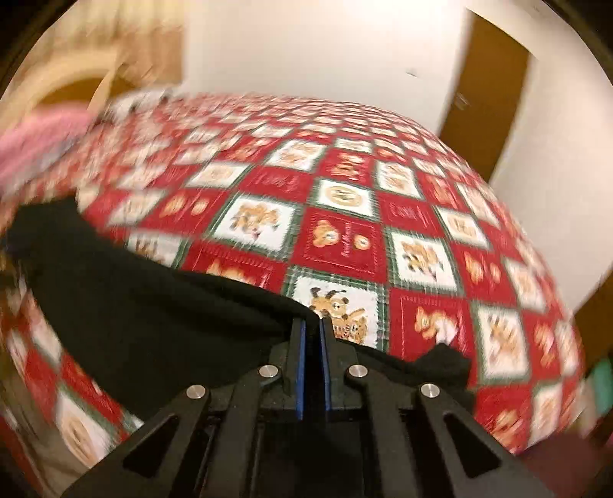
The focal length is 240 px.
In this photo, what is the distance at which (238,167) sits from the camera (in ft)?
1.232

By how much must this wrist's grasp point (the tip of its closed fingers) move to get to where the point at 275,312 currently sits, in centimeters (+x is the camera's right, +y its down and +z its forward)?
(-2.5, -0.2, 3.6)

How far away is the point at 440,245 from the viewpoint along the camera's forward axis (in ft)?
0.910

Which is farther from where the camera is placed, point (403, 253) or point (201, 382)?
point (403, 253)

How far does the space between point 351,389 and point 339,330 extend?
113 mm

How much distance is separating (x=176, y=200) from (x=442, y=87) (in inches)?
98.88

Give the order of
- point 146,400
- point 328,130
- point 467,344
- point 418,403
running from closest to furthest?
point 418,403 → point 146,400 → point 467,344 → point 328,130

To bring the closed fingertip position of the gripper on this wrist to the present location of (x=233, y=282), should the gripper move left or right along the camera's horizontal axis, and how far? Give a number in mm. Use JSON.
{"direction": "left", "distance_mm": 60}

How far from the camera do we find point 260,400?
0.067 meters

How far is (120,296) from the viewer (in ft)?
0.572

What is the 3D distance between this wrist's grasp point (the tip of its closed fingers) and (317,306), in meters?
0.072

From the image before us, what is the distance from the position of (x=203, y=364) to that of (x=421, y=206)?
14.48 inches

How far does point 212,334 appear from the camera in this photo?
0.165 m

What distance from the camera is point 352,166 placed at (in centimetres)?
42.5

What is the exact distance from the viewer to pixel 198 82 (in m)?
1.563

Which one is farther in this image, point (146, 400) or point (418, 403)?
point (146, 400)

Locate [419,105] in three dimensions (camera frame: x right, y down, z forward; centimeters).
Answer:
(106.3, -152.4, 171.1)

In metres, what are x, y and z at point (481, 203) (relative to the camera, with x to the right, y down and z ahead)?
(0.376, -0.132, 0.401)

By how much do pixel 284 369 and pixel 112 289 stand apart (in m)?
0.210

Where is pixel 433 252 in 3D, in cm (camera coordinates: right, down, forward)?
(15.6, -1.5, 26.6)

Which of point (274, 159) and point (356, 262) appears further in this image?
point (274, 159)

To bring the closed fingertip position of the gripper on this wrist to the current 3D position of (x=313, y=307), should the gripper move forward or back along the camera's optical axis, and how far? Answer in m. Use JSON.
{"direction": "forward", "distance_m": 0.070}

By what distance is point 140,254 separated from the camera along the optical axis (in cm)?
21.2

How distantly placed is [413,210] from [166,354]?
36.5 centimetres

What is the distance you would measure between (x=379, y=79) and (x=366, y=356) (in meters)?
2.354

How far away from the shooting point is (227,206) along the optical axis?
0.935 feet

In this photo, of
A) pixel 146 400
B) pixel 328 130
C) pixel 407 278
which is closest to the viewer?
pixel 146 400
